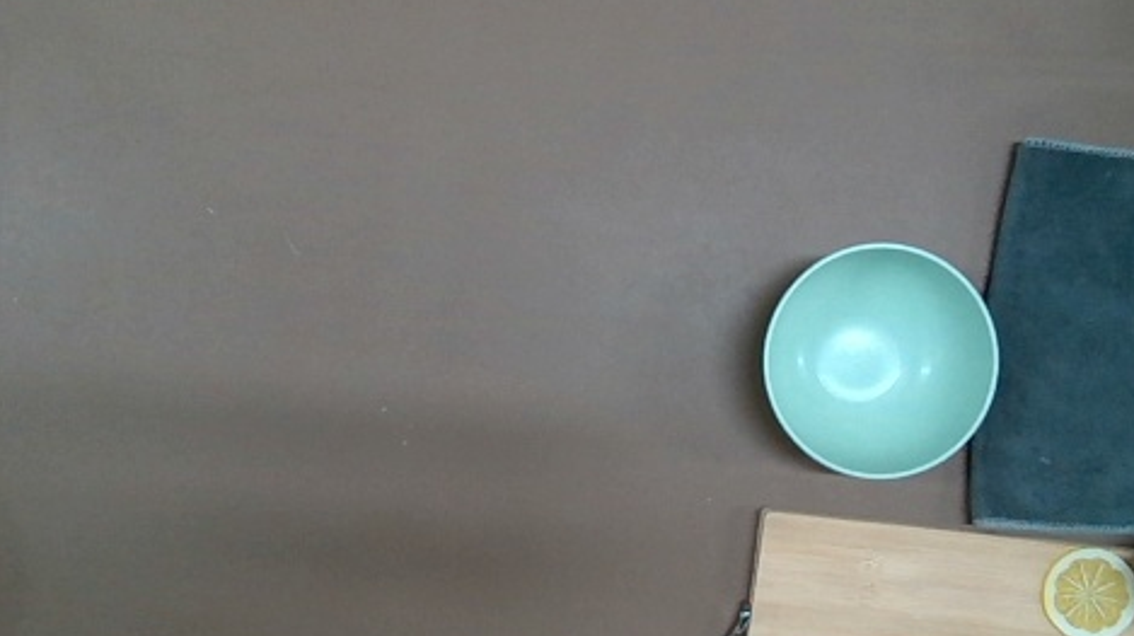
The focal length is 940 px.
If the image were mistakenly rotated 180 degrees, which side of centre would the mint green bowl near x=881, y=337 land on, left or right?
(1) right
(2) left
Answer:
2
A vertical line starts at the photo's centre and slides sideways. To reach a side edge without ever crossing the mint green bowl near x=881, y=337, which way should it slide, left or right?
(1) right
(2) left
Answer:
2
